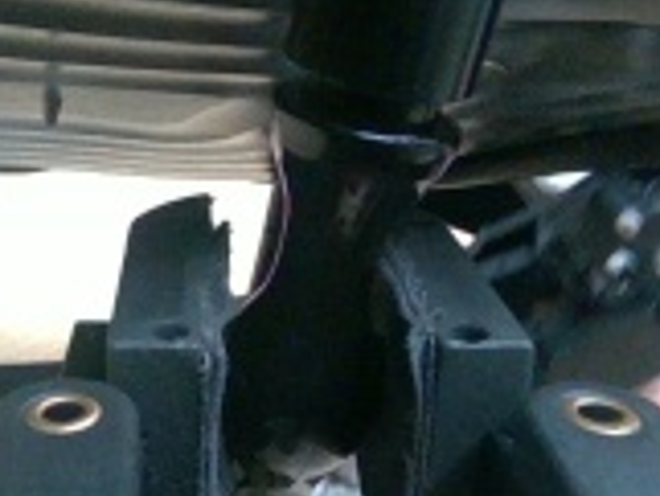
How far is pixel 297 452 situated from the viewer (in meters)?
0.10

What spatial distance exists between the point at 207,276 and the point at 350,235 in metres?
0.02

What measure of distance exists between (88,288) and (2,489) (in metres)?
0.37

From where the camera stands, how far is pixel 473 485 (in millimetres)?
84

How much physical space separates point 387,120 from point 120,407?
0.04 meters

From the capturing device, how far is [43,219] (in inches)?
18.95

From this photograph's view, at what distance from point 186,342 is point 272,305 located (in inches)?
0.53

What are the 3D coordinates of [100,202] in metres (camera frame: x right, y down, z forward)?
(-0.138, -0.027, 0.520)

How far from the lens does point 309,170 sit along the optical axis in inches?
3.34

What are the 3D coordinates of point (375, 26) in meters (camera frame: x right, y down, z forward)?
(0.004, -0.019, 0.077)

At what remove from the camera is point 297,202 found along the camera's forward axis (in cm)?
8.6

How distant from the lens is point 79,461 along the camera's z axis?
0.216 feet

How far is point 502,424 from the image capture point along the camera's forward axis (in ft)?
0.27

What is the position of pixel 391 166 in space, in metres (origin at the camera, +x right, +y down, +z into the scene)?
(0.005, -0.008, 0.084)

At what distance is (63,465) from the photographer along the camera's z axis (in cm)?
6.5

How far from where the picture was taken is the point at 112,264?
17.73 inches
